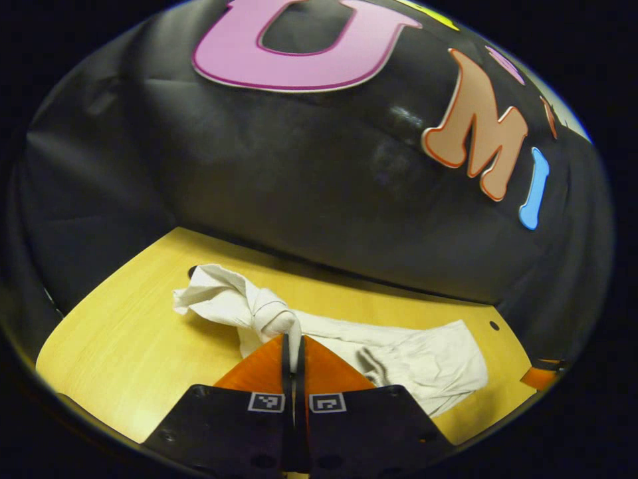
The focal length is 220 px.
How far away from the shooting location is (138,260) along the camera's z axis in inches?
10.33

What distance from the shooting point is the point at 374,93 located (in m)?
0.204

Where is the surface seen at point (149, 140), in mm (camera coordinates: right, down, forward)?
(-261, -183, 221)

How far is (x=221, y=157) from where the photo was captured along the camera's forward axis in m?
0.253

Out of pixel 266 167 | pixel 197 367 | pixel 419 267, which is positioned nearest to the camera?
pixel 197 367

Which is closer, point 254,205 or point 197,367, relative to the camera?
point 197,367

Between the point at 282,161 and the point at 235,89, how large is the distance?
13.6 cm

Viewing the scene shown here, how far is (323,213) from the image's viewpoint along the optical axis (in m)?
0.311

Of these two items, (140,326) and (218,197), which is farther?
(218,197)

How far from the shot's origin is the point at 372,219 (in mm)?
317

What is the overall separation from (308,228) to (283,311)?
0.666 feet

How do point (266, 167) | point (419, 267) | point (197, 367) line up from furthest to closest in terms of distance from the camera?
point (419, 267)
point (266, 167)
point (197, 367)

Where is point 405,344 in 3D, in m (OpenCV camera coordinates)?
(0.130, 0.171, 0.257)

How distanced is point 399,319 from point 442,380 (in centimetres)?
16.6

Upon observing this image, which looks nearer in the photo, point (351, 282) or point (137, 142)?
point (137, 142)

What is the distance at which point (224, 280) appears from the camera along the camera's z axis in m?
0.183

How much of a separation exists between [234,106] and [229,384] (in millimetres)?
313

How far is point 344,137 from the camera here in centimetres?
24.4

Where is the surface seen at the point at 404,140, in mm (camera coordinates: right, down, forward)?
(119, -151, 244)

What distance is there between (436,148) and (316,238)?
246 millimetres

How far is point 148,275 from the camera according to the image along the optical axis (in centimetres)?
24.9

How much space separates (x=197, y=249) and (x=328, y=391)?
36.3 cm

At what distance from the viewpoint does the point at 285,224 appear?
325 millimetres
